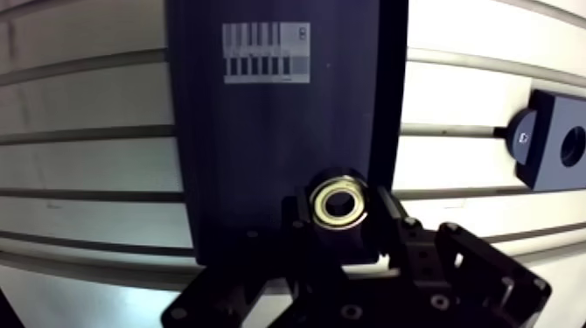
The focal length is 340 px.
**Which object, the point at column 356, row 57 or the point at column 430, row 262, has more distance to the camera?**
The point at column 356, row 57.

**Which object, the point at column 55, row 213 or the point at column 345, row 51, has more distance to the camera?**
The point at column 55, row 213.

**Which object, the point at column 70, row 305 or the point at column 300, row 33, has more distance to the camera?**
The point at column 70, row 305.

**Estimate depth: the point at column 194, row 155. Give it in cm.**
20.0cm.

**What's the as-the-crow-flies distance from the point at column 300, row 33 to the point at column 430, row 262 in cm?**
14.0cm.

